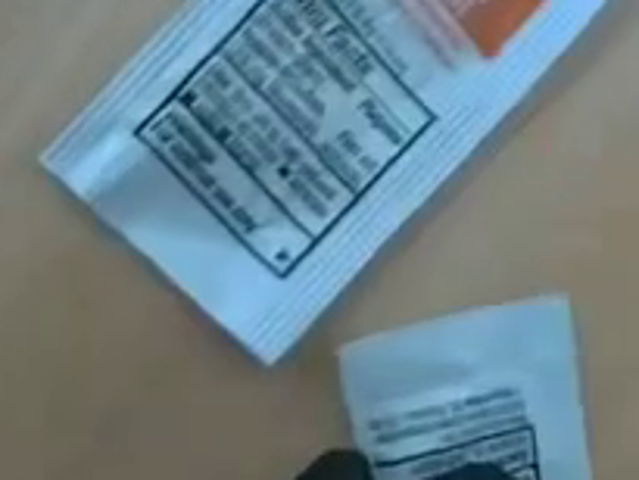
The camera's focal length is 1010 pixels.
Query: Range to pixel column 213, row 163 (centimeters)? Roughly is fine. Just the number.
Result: 9
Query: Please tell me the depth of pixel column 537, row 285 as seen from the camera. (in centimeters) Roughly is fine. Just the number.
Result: 10
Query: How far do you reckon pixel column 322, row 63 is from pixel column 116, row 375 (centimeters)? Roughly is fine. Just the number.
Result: 3
